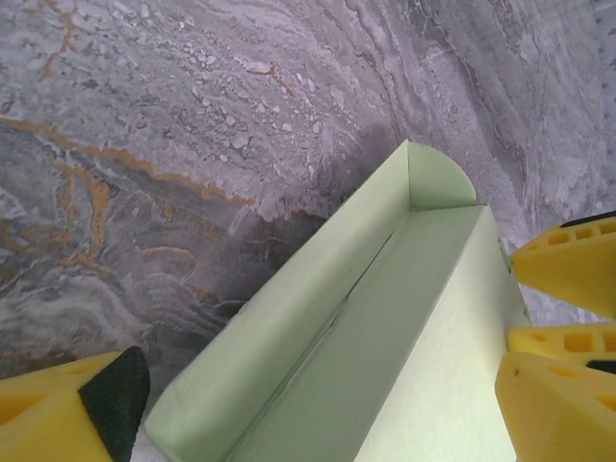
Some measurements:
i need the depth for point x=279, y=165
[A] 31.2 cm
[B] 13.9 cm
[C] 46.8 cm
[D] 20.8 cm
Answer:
B
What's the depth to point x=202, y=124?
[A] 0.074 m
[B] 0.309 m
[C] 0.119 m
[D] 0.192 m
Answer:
C
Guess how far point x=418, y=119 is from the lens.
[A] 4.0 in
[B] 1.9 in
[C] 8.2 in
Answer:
C
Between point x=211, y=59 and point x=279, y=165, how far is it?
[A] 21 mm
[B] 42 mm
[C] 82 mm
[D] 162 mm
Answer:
B
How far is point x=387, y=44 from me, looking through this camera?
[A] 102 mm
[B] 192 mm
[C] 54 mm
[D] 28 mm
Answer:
B
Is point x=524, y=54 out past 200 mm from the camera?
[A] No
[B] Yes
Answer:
B
